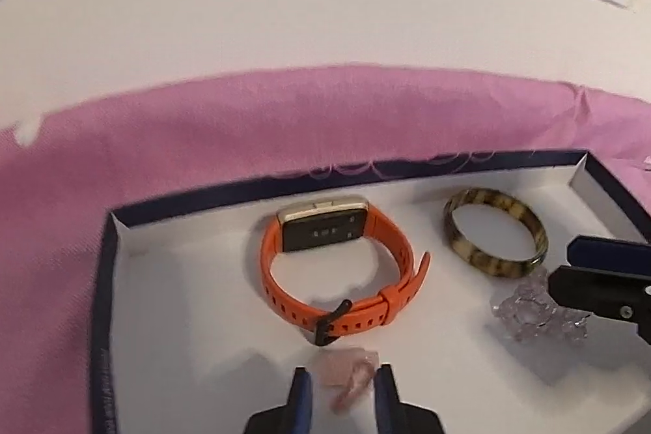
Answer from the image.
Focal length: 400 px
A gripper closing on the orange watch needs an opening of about 6.7cm.
